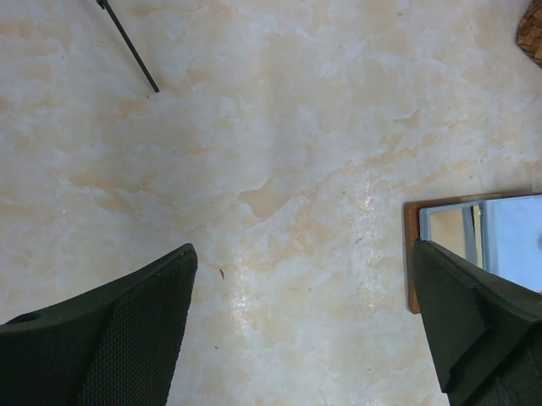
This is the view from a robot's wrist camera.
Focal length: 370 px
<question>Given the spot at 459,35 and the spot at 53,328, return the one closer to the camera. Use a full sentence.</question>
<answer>Of the spot at 459,35 and the spot at 53,328, the lower depth value goes to the spot at 53,328.</answer>
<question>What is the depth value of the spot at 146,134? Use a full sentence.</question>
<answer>In this image, the depth of the spot at 146,134 is roughly 0.289 m.</answer>
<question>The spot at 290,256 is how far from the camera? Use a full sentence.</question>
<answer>The spot at 290,256 sits 0.312 m from the camera.</answer>
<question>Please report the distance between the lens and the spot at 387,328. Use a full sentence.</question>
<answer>From the viewpoint of this photo, the spot at 387,328 is 0.330 m away.</answer>
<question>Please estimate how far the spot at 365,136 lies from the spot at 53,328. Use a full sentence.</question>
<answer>The spot at 365,136 and the spot at 53,328 are 0.285 m apart.</answer>
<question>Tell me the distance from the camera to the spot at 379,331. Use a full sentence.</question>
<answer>The distance from the camera to the spot at 379,331 is 0.329 m.</answer>
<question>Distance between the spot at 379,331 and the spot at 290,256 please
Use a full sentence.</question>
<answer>The spot at 379,331 and the spot at 290,256 sit about 0.112 m from each other.</answer>
